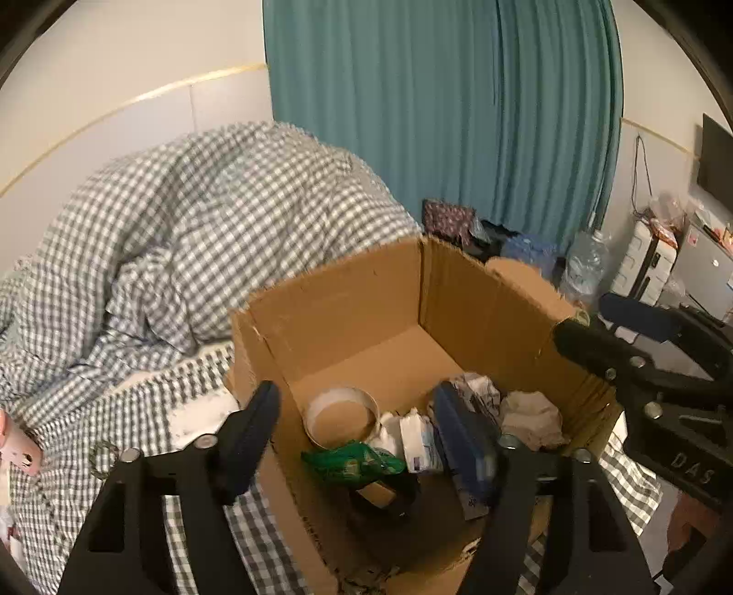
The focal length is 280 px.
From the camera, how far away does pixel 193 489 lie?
0.056 meters

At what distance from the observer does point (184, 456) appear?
0.222 ft

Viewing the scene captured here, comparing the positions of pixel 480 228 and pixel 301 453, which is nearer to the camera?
pixel 301 453

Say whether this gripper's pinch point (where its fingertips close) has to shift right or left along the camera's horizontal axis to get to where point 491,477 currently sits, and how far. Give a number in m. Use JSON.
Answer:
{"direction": "right", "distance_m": 0.041}

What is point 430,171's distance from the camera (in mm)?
1644

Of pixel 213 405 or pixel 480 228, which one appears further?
pixel 480 228

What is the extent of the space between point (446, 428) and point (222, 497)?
0.085 m

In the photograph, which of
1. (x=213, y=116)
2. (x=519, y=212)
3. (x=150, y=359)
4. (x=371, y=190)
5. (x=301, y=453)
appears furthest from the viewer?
(x=519, y=212)

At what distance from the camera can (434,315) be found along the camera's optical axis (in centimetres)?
37.1

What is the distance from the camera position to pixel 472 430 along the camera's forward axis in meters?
0.087

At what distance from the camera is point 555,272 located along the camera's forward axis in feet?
4.951

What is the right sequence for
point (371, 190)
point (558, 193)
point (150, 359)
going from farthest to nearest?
point (558, 193), point (371, 190), point (150, 359)

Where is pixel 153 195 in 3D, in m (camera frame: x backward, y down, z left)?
(-0.303, -0.170, 0.291)

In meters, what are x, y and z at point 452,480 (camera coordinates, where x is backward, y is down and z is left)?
(-0.245, 0.174, -0.101)

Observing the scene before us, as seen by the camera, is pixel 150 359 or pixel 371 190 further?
pixel 371 190

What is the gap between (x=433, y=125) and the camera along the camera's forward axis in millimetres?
1412

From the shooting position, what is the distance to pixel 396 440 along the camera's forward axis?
0.779 feet

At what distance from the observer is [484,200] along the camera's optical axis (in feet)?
6.354

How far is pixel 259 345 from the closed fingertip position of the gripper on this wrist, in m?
0.176

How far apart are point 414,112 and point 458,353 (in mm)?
1560

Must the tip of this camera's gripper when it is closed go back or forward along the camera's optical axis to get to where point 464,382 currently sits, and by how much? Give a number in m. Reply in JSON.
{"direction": "forward", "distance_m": 0.144}

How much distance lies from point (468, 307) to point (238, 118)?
1.168 m

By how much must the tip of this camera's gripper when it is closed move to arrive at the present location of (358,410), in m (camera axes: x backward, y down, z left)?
(-0.191, 0.080, -0.004)

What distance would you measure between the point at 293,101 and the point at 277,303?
1206 millimetres

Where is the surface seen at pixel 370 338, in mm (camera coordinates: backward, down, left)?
(-384, 34, -20)

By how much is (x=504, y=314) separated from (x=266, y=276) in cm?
31.2

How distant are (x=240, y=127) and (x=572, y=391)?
24.46 inches
